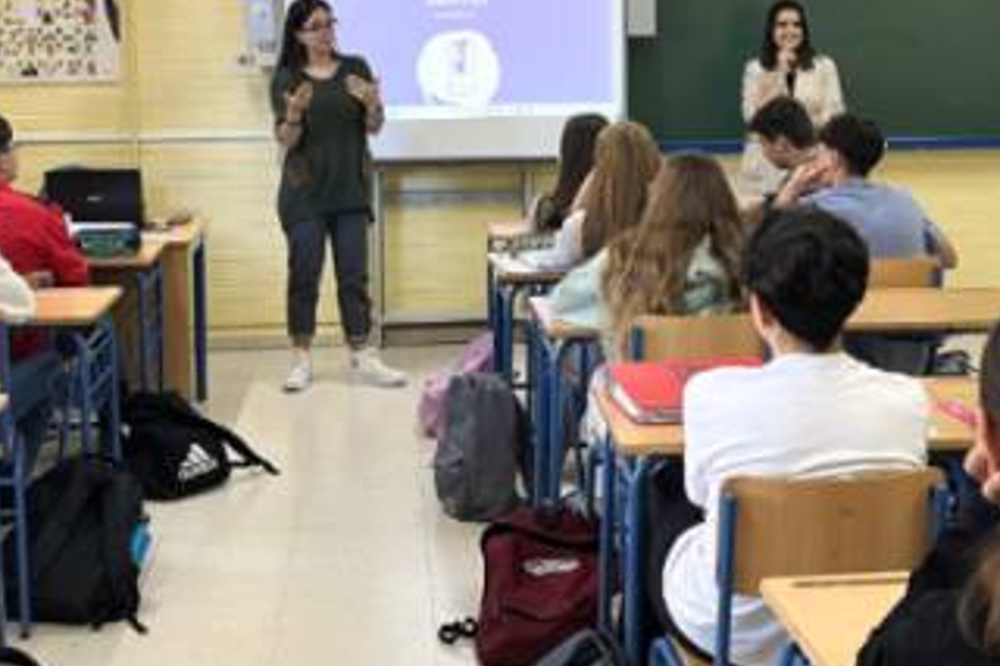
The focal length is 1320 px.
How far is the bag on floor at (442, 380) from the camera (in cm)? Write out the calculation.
Endpoints: (492, 334), (418, 427)
Actual span ~ 42.8 cm
Apparent span = sqrt((492 - 418)**2 + (427 - 334)**2) = 119 px
Distance from the camera = focal length * actual span / apparent span = 1320 * 42.8 / 119 = 474.8 cm
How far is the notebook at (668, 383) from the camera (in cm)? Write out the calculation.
Endpoints: (609, 366), (759, 364)
Actual span ~ 29.0 cm
Apparent span = sqrt((759 - 609)**2 + (366 - 364)**2) = 150 px
Distance from the camera = focal length * actual span / apparent span = 1320 * 29.0 / 150 = 255.2 cm
